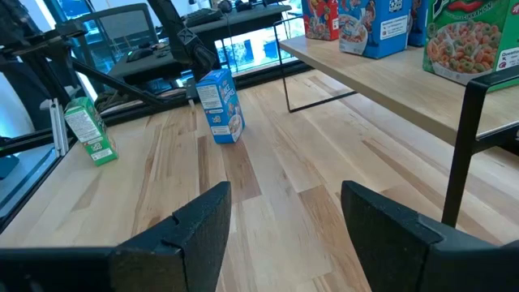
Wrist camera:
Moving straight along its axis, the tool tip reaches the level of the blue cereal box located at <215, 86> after 35.5 centimeters.
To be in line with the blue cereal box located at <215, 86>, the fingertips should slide 9.5 centimeters left.
